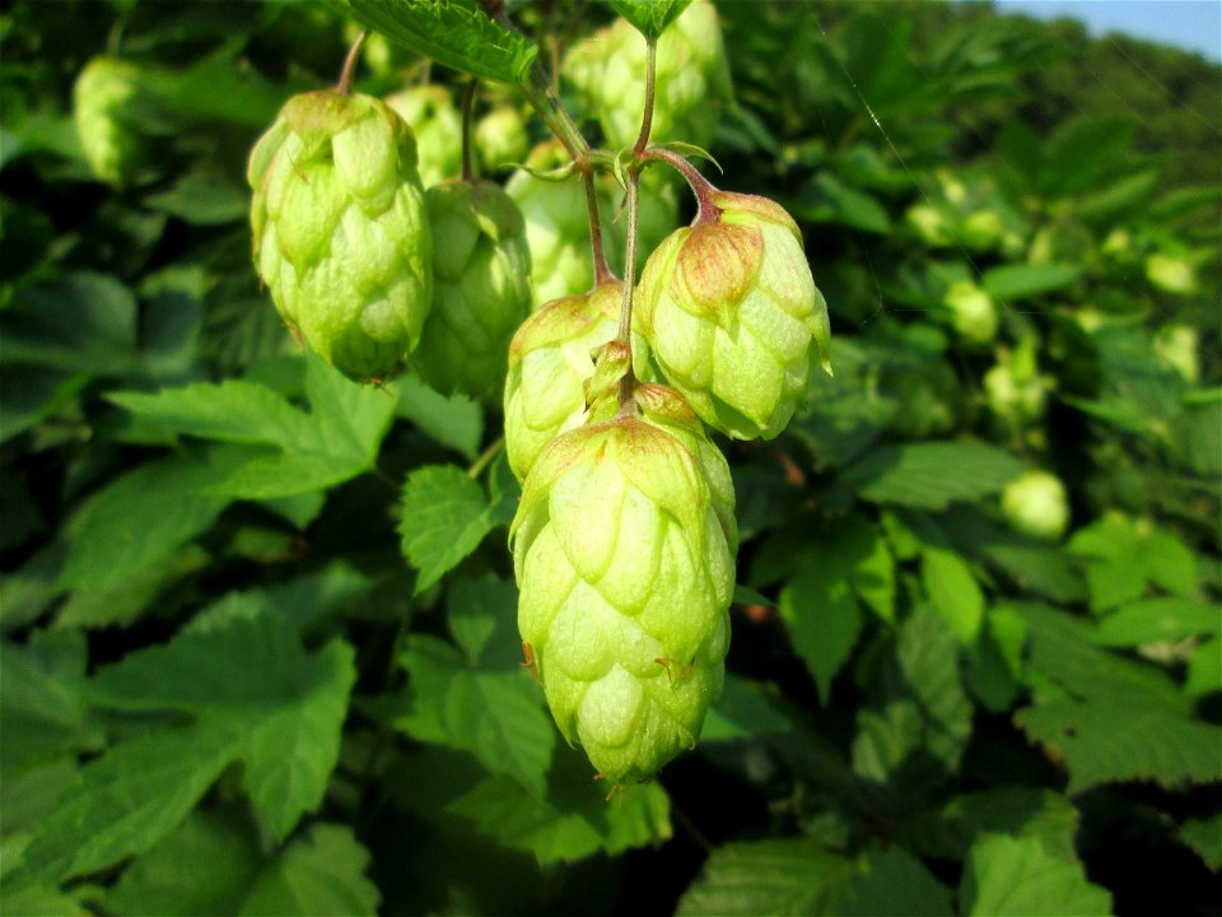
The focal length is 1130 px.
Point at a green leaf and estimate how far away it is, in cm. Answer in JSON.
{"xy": [278, 428], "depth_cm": 19.1}
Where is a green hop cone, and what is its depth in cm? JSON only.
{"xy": [629, 581], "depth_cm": 11.5}
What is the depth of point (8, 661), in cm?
22.4
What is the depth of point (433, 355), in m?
0.15
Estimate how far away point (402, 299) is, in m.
0.14
